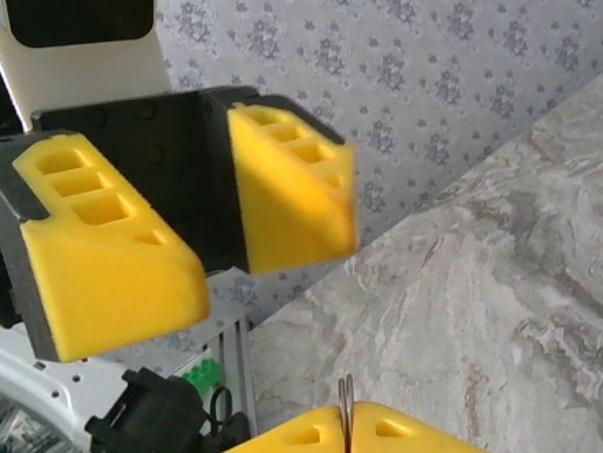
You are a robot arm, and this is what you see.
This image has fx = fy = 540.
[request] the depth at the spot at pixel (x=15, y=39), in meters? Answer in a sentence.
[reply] The camera is separated from the spot at pixel (x=15, y=39) by 0.159 m.
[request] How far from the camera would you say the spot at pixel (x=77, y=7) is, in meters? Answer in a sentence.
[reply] The camera is separated from the spot at pixel (x=77, y=7) by 0.159 m.
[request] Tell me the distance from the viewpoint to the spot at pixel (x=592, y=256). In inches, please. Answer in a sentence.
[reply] From the lens, the spot at pixel (x=592, y=256) is about 17.8 in away.
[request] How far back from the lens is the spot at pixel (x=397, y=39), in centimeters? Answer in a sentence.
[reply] The spot at pixel (x=397, y=39) has a depth from the camera of 70.2 cm.
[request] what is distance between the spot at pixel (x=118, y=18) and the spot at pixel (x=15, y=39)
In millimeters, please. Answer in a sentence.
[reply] From the spot at pixel (x=118, y=18) to the spot at pixel (x=15, y=39) it is 29 mm.
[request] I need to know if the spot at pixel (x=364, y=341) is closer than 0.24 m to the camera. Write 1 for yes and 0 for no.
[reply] 0
